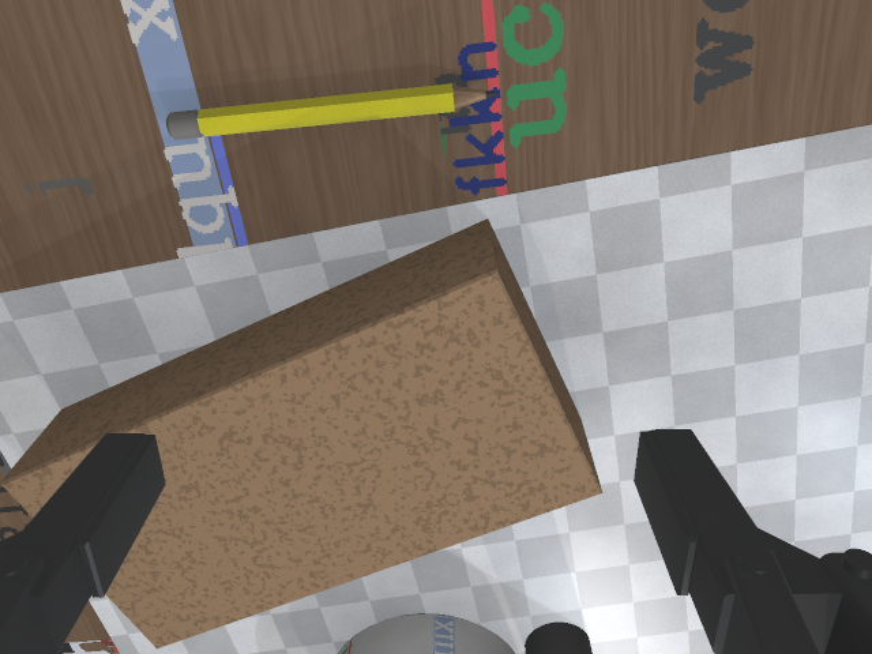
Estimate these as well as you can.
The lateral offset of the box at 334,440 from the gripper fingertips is 2 centimeters to the left.
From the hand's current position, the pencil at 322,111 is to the left.
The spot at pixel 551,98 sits 12 centimeters from the gripper's fingertips.
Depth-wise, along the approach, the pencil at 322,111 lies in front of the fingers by 9 centimeters.
